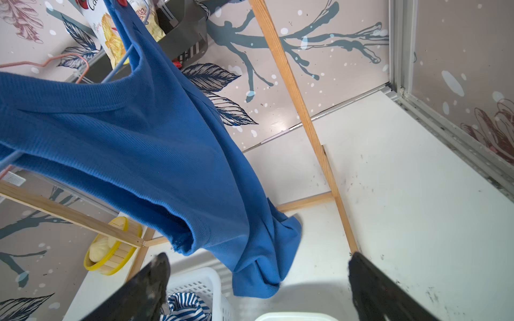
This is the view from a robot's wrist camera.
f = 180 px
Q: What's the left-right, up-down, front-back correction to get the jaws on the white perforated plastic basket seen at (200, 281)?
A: Left 100 mm, down 230 mm, forward 127 mm
